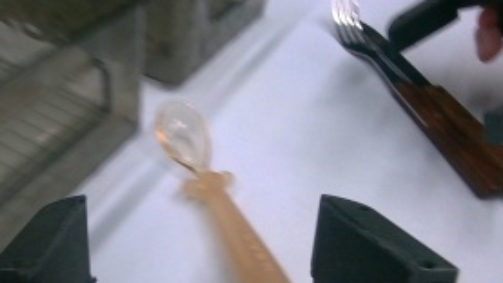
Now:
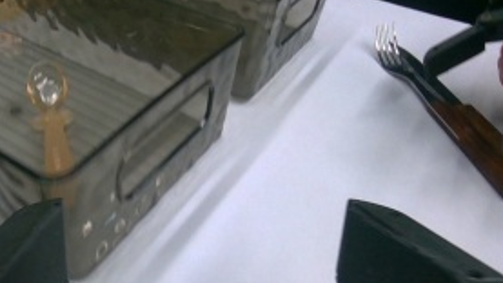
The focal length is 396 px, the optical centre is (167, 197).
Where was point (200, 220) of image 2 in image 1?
[102, 239]
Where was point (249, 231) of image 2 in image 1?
[163, 251]
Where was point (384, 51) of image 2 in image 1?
[344, 27]
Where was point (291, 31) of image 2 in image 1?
[228, 4]
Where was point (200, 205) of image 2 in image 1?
[104, 220]
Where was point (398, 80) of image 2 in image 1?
[360, 60]
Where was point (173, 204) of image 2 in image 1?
hidden
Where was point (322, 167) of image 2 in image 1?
[263, 166]
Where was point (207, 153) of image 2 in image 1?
[123, 152]
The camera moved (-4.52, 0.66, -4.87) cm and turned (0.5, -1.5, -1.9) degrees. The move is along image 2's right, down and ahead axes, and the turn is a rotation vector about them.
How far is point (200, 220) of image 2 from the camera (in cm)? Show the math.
In image 1: (102, 239)
Lens distortion: small
Without the rotation = (102, 239) rotated by (-0.5, 1.5, 1.9) degrees = (111, 240)
Shift in x = 111 - 200 = -89 px
Pixels from centre = 111 - 167 = -56 px
Depth = (focal length · move right - pixels from centre · move ahead) / shift = (396 · (-4.52) - (-56) · (-4.87)) / (-89) = (-1789.92 - 272.72) / (-89) = -2062.64 / (-89) = 23.2 cm
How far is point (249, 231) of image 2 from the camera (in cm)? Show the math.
In image 1: (163, 251)
Lens distortion: small
Without the rotation = (163, 251) rotated by (-0.5, 1.5, 1.9) degrees = (172, 255)
Shift in x = 172 - 249 = -77 px
Pixels from centre = 172 - 167 = 5 px
Depth = (focal length · move right - pixels from centre · move ahead) / shift = (396 · (-4.52) - 5 · (-4.87)) / (-77) = (-1789.92 - (-24.35)) / (-77) = -1765.57 / (-77) = 22.9 cm
